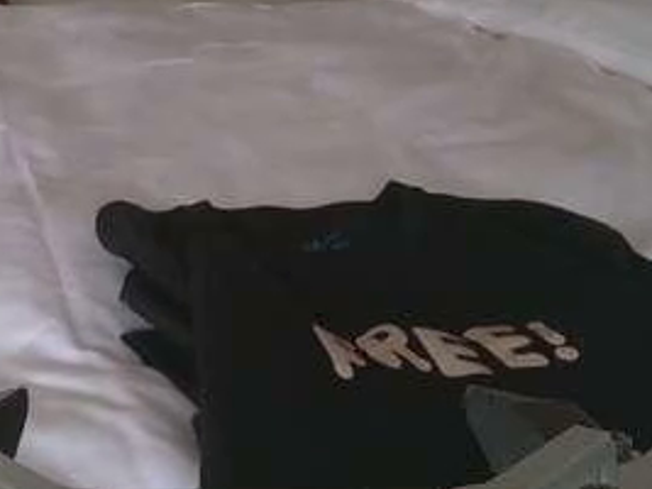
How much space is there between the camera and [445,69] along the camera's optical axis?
4.131ft

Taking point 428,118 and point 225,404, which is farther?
point 428,118

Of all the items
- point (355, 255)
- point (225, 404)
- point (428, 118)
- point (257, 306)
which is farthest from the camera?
point (428, 118)

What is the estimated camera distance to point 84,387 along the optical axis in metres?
0.523

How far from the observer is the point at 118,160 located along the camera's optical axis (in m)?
0.871

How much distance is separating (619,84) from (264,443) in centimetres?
95.4

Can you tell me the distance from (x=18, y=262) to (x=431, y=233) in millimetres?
317

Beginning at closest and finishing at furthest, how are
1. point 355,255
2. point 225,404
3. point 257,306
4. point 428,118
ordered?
point 225,404 < point 257,306 < point 355,255 < point 428,118

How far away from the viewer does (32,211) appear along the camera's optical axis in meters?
0.724

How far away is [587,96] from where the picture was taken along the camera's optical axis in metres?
1.202

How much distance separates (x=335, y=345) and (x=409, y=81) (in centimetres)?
63.7

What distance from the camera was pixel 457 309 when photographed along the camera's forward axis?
0.662 m

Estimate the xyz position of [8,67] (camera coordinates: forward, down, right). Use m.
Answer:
(1.160, -0.222, -0.397)

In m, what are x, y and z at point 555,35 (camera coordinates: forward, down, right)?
(1.476, -0.314, 0.339)

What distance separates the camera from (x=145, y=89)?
1.107 metres

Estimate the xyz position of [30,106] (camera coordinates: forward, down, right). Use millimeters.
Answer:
(1002, -149, -318)

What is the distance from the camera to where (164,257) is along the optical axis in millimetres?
617

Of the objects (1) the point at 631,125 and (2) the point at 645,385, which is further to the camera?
(1) the point at 631,125

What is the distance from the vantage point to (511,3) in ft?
5.299

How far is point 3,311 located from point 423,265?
305mm

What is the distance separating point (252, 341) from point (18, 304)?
16.1 cm

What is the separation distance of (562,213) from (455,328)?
203mm
